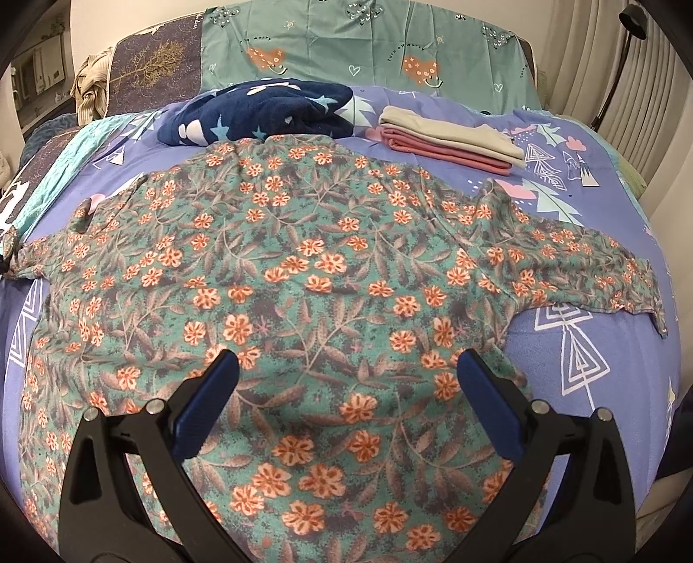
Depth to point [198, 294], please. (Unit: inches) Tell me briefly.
It's 6 inches away.
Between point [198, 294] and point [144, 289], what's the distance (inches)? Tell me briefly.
Estimated: 2 inches.
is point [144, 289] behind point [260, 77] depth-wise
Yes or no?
no
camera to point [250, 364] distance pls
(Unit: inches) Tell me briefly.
Roughly 6 inches from the viewpoint.
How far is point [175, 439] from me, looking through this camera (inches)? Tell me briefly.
Depth: 2 inches.
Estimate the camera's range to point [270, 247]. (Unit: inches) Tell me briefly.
Maybe 8 inches.
